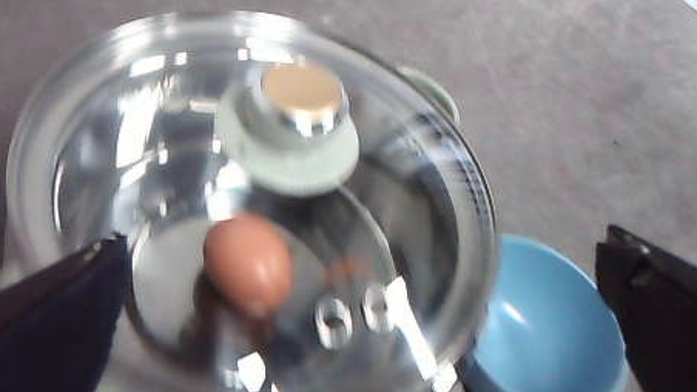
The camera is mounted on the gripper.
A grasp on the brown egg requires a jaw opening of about 1.7 inches.
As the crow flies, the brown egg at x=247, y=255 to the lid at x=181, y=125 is 3.6 inches.
